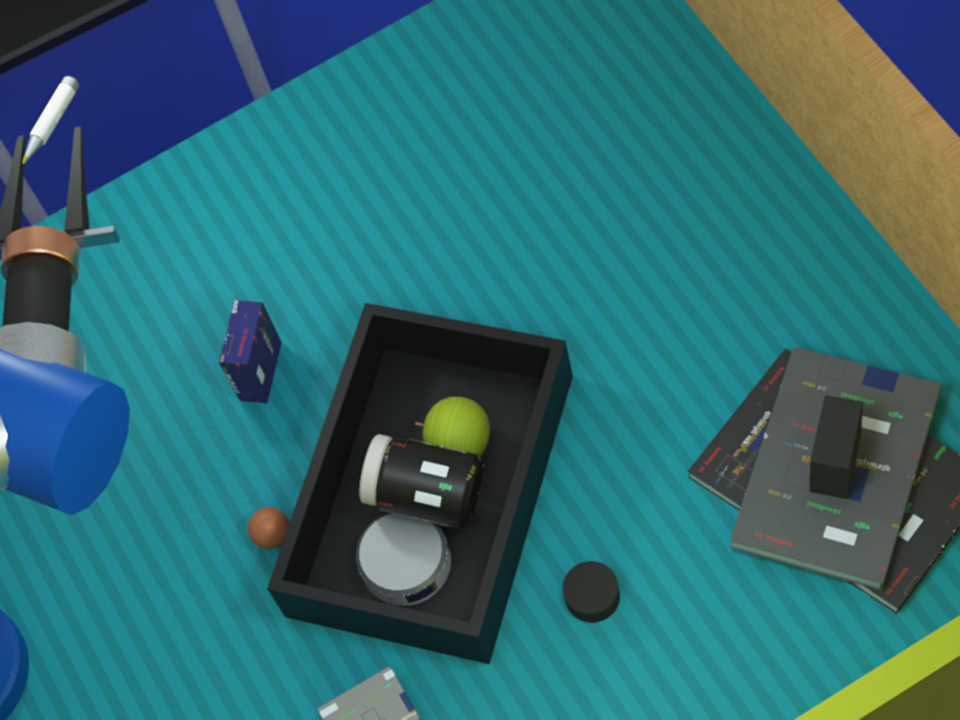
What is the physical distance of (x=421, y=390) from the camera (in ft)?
6.562

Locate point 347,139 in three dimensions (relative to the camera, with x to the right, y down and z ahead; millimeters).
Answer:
(-139, -231, 2151)

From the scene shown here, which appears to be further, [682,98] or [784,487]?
[682,98]

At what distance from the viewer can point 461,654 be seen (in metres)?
1.862

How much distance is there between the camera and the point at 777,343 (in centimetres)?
197.5

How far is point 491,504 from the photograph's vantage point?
193.5 cm

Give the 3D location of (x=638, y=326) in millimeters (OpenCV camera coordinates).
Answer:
(155, -33, 2004)

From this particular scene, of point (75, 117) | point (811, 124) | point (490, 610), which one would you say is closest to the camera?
point (490, 610)

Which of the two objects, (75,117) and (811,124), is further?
(75,117)

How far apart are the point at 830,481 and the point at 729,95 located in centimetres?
47.7

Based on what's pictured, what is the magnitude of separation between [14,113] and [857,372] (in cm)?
177.5

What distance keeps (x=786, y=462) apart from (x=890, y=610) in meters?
0.163

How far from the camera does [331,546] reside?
6.356ft

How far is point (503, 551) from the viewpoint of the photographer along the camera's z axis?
183.3 centimetres

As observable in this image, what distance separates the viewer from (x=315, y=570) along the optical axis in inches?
75.91

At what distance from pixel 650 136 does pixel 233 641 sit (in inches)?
26.17

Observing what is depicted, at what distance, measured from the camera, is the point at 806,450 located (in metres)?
1.884
